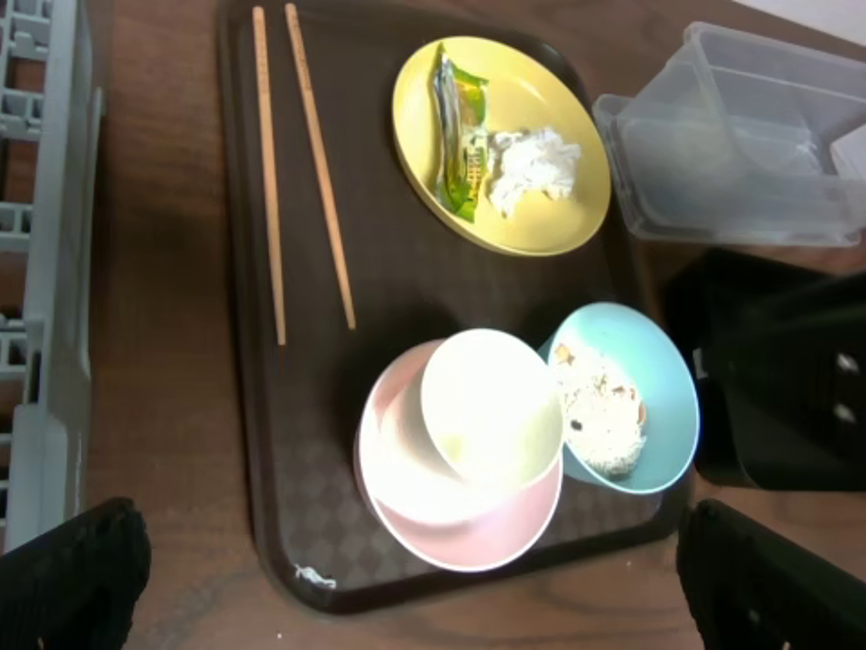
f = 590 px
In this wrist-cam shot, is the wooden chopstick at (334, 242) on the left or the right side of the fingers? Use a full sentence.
The side of the gripper that the wooden chopstick at (334, 242) is on is the left.

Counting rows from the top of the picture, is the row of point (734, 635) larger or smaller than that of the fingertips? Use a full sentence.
The row number is larger for point (734, 635).

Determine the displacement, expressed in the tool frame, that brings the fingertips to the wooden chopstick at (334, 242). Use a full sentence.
In gripper coordinates, the offset from the fingertips to the wooden chopstick at (334, 242) is 4.6 cm to the left, 4.1 cm down and 27.8 cm forward.

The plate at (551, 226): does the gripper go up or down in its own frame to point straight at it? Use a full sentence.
In gripper coordinates, pointing straight at the plate at (551, 226) requires the gripper to move down.

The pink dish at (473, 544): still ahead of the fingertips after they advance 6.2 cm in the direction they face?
Yes.

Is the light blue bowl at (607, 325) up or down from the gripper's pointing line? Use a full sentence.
For pointing at the light blue bowl at (607, 325), the required vertical shift in the end effector's frame is down.

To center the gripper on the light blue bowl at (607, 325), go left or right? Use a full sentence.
Relative to the gripper, the light blue bowl is on the right.

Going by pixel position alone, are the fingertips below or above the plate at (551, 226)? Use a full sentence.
In the image, the fingertips are below the plate at (551, 226).

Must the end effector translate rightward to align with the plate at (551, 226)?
Yes.

